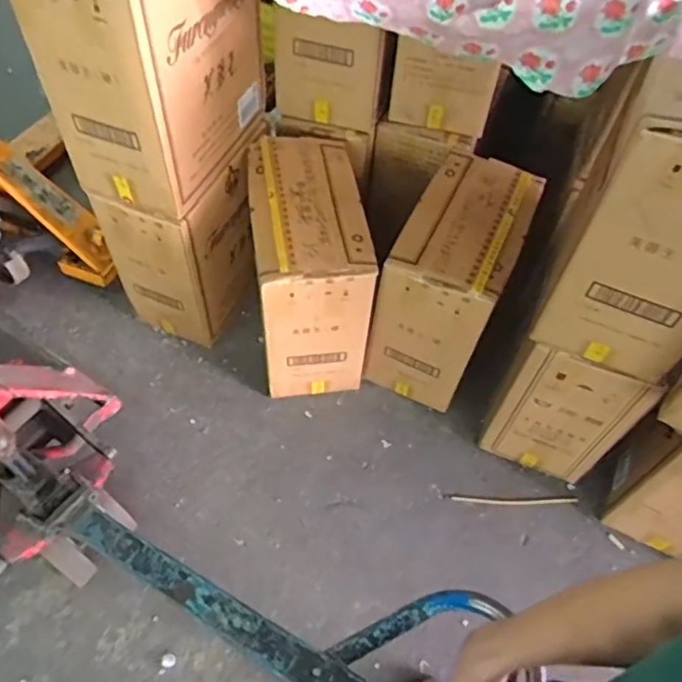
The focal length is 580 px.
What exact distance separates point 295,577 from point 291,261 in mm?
763

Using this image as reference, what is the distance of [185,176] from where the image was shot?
129.5 centimetres

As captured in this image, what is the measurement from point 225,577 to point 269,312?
25.10 inches

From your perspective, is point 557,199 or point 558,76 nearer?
point 558,76

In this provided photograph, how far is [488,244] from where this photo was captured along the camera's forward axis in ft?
4.471

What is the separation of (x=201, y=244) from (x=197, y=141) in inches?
10.96

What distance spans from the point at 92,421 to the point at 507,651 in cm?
114.7

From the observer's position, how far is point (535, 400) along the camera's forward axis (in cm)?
134.2

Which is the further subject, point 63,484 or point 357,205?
point 357,205

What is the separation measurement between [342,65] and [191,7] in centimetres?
44.5

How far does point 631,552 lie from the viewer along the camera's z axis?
1495mm

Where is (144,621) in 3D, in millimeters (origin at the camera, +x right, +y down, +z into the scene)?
(-452, 647, 1330)

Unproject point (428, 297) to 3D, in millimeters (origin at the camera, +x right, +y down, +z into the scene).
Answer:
(198, -98, 1311)

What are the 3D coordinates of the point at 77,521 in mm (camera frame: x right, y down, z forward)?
(-452, 309, 992)

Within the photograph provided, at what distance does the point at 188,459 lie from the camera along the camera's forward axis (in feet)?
5.243

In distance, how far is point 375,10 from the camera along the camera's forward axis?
116.2 centimetres

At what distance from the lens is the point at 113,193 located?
1.327 metres

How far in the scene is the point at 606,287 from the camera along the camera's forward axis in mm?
1010

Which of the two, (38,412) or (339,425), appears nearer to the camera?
(38,412)

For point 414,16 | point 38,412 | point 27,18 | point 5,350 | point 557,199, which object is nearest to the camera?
point 27,18

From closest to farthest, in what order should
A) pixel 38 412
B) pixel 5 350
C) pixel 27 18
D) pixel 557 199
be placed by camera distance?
pixel 27 18, pixel 38 412, pixel 5 350, pixel 557 199

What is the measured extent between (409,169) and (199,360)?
0.837 metres

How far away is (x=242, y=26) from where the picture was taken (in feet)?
4.256
